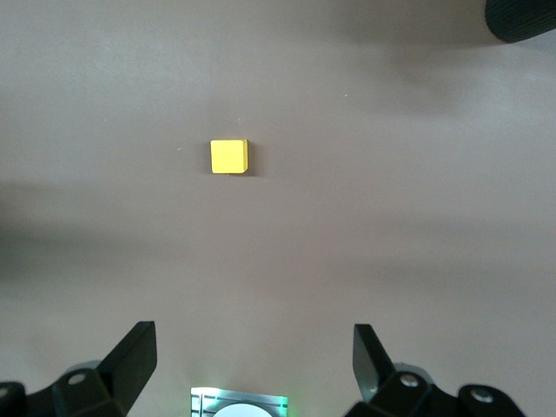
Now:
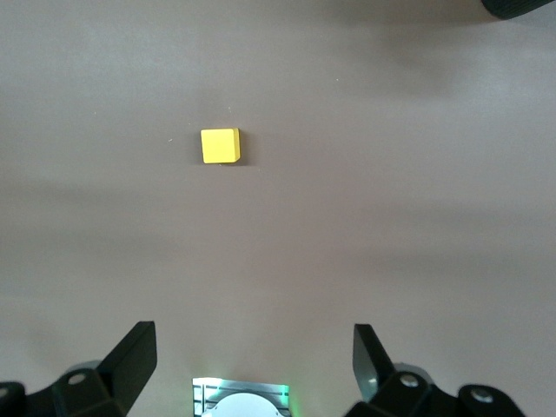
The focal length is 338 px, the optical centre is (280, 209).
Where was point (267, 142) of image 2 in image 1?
[274, 153]
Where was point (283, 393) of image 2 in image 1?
[282, 405]
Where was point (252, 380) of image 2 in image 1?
[251, 390]
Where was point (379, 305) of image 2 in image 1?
[380, 318]
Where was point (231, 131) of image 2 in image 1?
[240, 142]
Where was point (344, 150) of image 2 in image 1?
[350, 164]
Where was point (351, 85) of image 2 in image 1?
[359, 101]
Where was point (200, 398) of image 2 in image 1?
[198, 408]
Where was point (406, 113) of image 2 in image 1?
[412, 130]
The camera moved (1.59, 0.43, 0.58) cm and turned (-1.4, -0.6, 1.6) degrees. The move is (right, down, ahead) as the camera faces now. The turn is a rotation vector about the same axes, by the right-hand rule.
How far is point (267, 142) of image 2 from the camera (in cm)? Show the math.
In image 1: (274, 153)
Lens distortion: small
With the camera's turn undone = (274, 153) rotated by (1.4, 0.6, -1.6) degrees = (276, 145)
Shift in x = 276 - 267 = 9 px, too small to triangulate
Depth by eye ≈ 54.7 cm
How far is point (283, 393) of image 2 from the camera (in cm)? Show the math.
In image 1: (282, 405)
Lens distortion: small
With the camera's turn undone = (282, 405) rotated by (1.4, 0.6, -1.6) degrees = (291, 394)
Shift in x = 291 - 283 = 8 px, too small to triangulate
Depth by eye ≈ 68.2 cm
